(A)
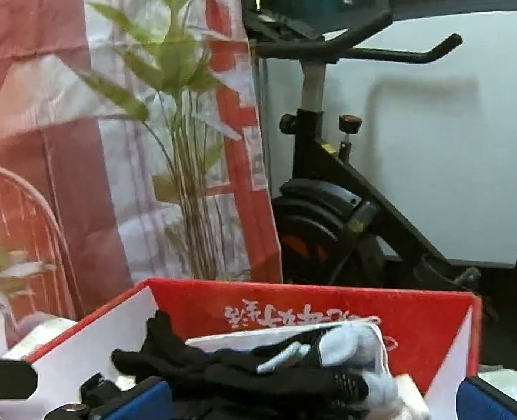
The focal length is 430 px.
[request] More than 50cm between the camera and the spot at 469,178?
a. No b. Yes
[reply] b
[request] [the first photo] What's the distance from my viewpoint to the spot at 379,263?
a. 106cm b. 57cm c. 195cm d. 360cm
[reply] a
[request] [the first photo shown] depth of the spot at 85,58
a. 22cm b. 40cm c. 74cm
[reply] c
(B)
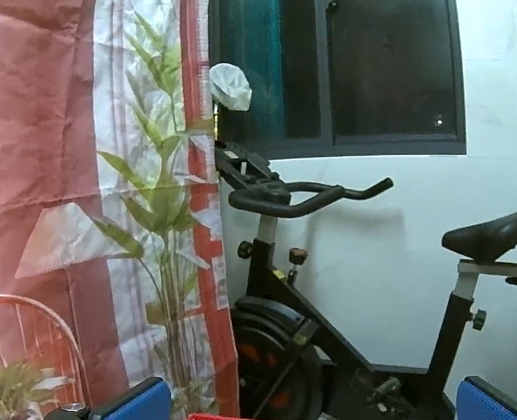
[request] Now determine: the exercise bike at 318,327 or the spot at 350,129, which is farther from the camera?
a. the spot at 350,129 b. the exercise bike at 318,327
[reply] a
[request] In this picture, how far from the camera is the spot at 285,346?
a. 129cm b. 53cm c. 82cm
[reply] a
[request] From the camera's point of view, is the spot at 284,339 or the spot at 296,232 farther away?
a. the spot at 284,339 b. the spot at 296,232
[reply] b
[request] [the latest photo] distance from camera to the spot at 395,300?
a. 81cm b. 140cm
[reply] b
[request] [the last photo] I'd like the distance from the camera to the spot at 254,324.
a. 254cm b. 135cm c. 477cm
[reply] b
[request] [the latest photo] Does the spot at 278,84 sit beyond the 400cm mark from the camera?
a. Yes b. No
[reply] b
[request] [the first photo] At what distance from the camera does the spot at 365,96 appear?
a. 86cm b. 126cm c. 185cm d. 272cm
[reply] b
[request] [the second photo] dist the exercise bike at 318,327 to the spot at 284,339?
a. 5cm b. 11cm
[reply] b
